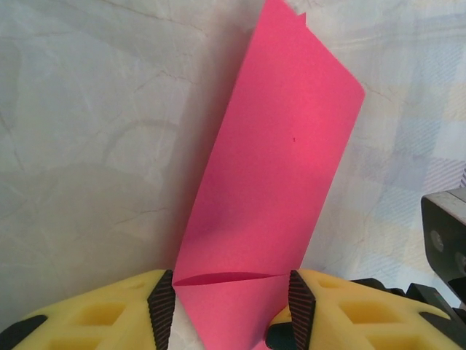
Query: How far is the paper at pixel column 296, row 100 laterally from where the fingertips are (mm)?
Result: 26 right
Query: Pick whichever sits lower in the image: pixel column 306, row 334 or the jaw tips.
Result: pixel column 306, row 334
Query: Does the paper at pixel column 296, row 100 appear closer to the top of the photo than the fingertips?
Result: yes
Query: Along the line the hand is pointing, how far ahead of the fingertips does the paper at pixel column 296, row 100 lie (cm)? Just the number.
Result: 4.5
